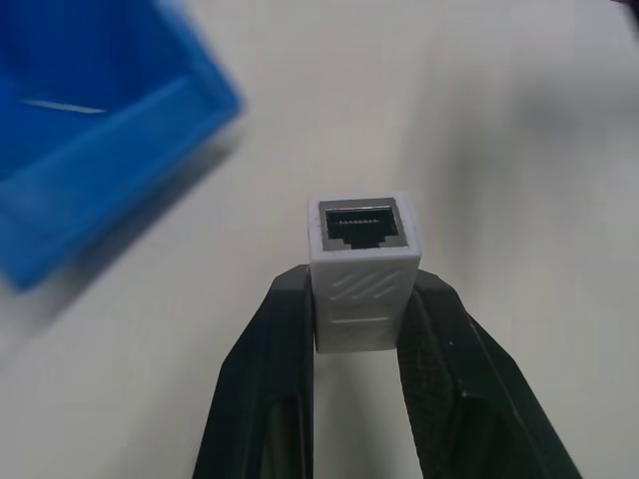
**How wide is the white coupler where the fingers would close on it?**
0.020m.

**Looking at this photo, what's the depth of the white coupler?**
0.074m.

